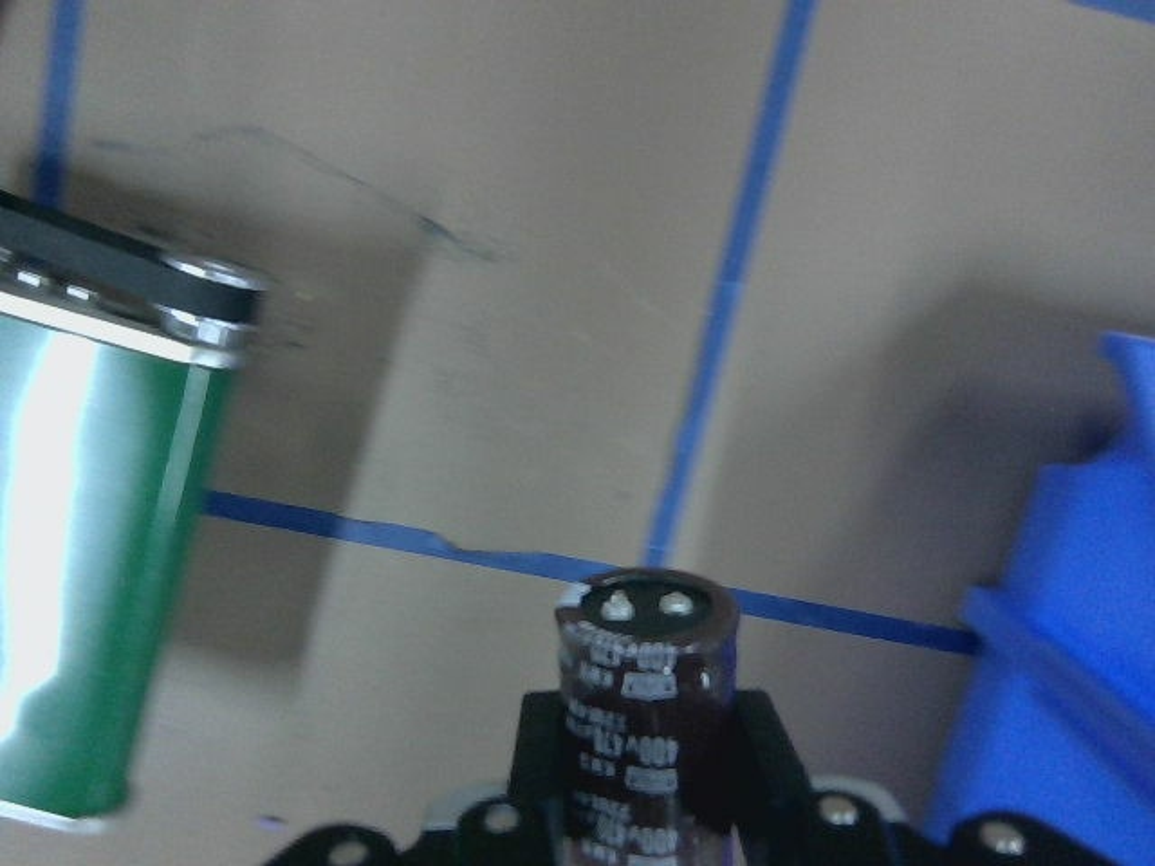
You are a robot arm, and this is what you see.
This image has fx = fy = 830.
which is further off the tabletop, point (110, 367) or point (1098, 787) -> It's point (110, 367).
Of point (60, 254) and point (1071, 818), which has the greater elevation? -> It's point (60, 254).
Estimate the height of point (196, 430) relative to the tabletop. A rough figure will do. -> Its height is 7cm.
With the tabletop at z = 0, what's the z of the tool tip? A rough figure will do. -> The drop is 16cm.
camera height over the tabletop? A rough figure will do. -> The camera is at 30cm.
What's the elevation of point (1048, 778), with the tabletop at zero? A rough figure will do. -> It's 2cm up.
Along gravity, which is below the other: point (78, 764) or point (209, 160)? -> It's point (209, 160).
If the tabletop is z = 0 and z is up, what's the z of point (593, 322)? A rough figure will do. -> Its height is 0cm.
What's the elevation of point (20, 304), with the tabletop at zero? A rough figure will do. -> It's 6cm up.
